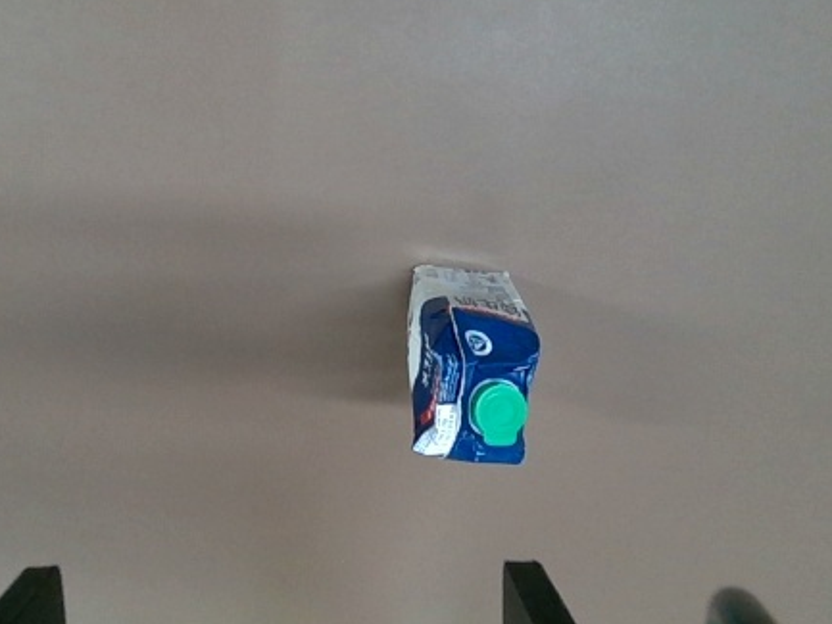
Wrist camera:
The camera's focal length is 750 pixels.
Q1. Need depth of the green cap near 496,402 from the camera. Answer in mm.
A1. 417mm.

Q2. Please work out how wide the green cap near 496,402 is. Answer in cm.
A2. 3.2cm.

